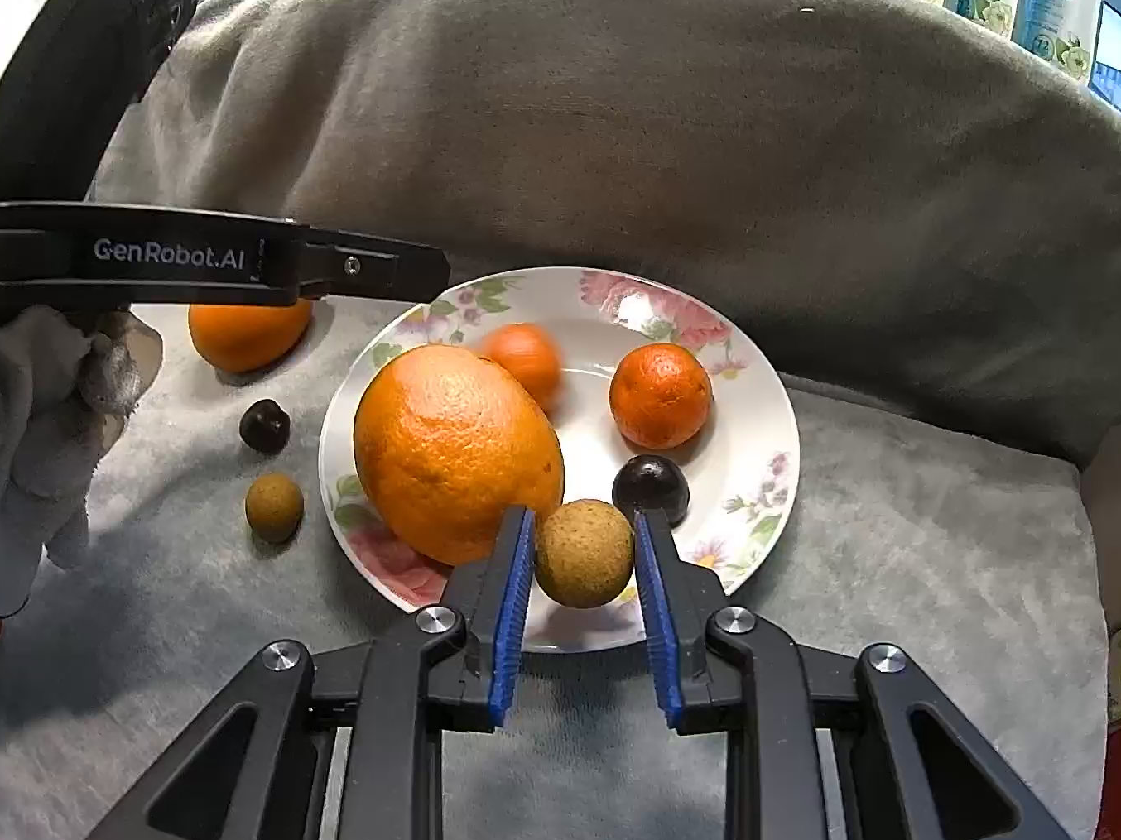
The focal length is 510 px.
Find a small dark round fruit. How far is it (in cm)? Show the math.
Location: (650, 487)
Edges: (613, 483), (689, 498)
Size in the image = sqrt((689 - 613)^2 + (498 - 483)^2) = 77 px
Physical size: about 2.7 cm
Depth = focal length * physical size / size in the image = 510 * 2.7 / 77 = 17.9 cm
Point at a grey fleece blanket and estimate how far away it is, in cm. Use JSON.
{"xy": [865, 535], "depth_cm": 17.7}
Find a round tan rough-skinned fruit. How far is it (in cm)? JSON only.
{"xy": [584, 553], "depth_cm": 11.8}
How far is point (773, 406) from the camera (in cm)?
18.7
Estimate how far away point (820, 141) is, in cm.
16.3
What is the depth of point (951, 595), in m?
0.15
